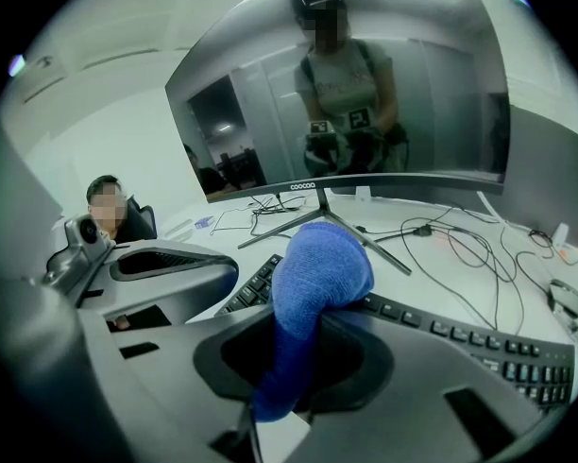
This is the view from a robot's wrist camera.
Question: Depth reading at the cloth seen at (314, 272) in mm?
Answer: 85 mm.

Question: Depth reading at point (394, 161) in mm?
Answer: 152 mm.

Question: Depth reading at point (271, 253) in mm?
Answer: 271 mm.

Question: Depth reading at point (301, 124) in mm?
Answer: 185 mm.

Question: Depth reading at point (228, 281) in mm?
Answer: 94 mm.

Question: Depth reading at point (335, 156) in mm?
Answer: 189 mm.

